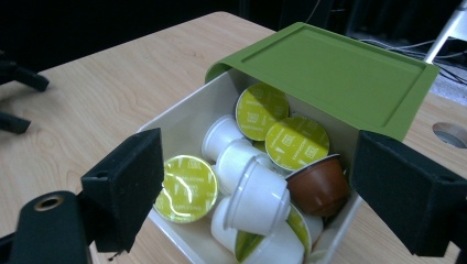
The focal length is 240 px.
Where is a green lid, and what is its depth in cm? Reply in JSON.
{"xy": [330, 66], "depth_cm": 20.3}
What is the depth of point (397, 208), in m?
0.071
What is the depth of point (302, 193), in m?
0.162
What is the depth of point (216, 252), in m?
0.192
